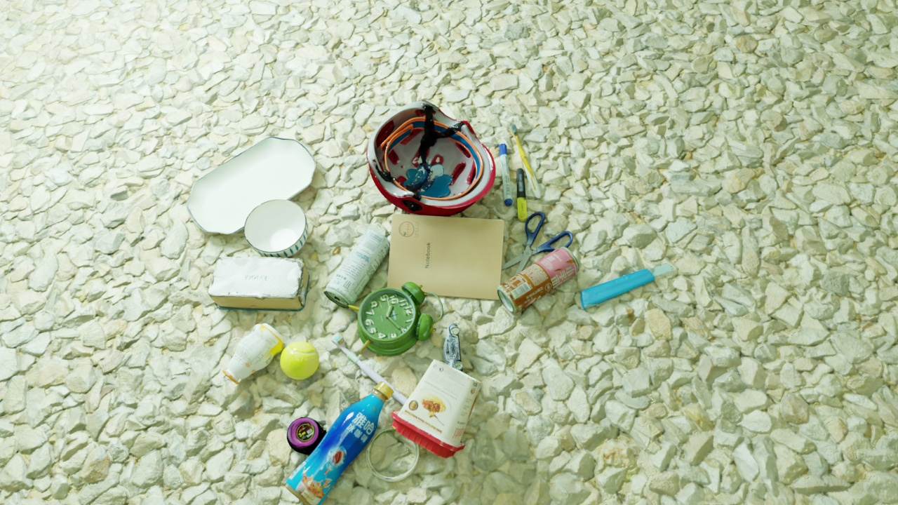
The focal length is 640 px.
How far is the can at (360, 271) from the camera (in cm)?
118.0
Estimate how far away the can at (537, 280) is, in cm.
115.2
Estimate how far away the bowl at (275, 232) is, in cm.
121.9
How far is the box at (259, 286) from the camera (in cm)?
117.5
